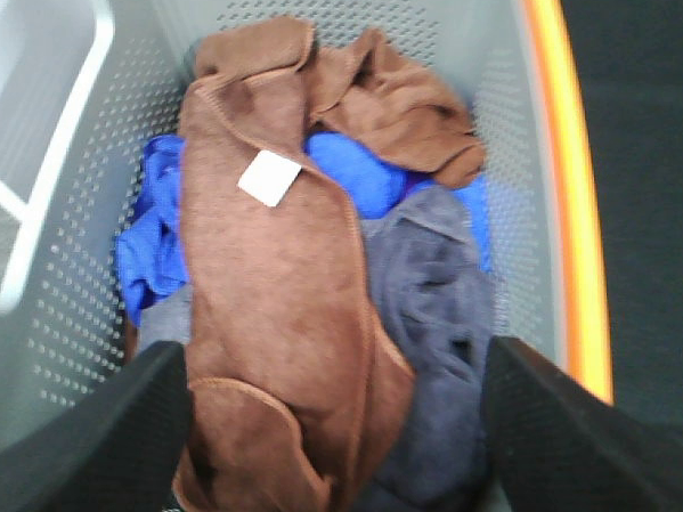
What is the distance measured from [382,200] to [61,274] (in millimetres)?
210

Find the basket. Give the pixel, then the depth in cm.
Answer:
(74, 269), 32.3 cm

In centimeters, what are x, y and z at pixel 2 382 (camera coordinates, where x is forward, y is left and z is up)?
(26.8, 15.9, -5.9)

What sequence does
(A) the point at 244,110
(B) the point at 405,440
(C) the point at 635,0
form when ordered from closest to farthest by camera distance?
1. (B) the point at 405,440
2. (A) the point at 244,110
3. (C) the point at 635,0

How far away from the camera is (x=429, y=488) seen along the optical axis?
0.292m

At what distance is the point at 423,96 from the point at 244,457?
0.271 meters

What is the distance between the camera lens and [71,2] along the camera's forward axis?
19.26 inches

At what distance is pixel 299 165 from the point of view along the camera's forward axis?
349mm

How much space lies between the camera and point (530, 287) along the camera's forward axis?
293mm

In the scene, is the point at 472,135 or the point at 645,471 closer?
the point at 645,471

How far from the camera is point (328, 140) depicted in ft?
1.403

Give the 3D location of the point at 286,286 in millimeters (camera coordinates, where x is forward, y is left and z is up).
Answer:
(333, 32, -18)

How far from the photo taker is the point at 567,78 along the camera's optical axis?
0.902 ft

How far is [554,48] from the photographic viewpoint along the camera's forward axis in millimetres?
285

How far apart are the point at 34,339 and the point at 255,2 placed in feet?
0.929

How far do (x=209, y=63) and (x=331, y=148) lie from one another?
0.111 m

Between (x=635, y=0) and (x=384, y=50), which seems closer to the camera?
(x=384, y=50)

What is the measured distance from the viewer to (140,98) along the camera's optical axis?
15.24 inches
